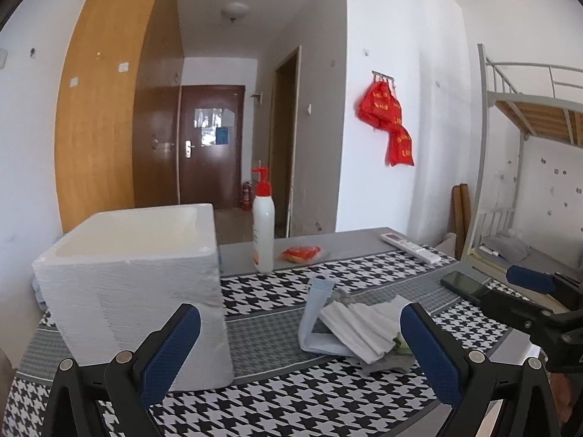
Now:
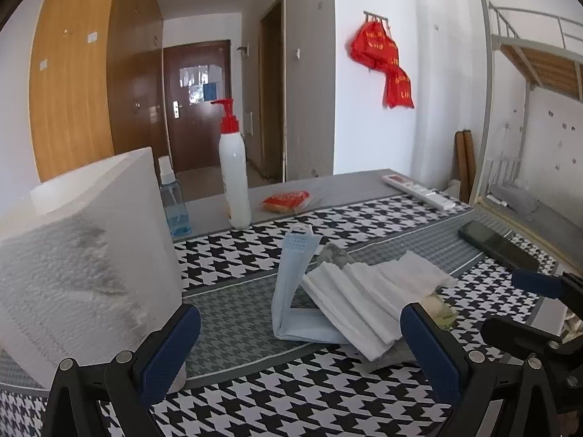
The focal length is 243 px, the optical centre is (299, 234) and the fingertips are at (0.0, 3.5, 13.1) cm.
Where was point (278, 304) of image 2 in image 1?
[305, 326]
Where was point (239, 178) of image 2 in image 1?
[268, 234]
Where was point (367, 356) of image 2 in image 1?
[367, 362]
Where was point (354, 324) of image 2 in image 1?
[357, 342]
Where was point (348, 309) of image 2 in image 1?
[352, 333]
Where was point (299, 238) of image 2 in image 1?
[322, 282]
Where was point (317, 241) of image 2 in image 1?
[332, 285]
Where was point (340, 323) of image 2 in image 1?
[347, 342]
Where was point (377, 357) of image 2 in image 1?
[373, 362]
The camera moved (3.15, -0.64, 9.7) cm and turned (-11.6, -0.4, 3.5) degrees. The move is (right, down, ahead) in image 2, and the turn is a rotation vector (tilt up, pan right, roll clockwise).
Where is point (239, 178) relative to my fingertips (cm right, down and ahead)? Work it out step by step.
Same point in image 1: (268, 234)
Lens distortion: too large to triangulate
Depth by eye ≈ 33.8 cm
Right of the camera ≈ -8.7 cm
Down from the camera ≈ -8.0 cm
Offset = (right, down, depth) − fingertips = (-8.7, -8.0, 33.8) − (0.0, 3.5, 13.1) = (-8.7, -11.5, 20.7) cm
Would closing now pinch that exact spot? no
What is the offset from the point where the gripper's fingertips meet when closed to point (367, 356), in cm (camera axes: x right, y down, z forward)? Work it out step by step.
Same point in image 1: (367, 362)
Lens distortion: too large to triangulate
Depth by eye ≈ 16.1 cm
Right of the camera ≈ 5.1 cm
Down from the camera ≈ 9.2 cm
Offset = (right, down, depth) − fingertips = (5.1, 9.2, 16.1) − (0.0, 3.5, 13.1) = (5.1, 5.7, 3.0) cm
Would closing now pinch that exact spot? no
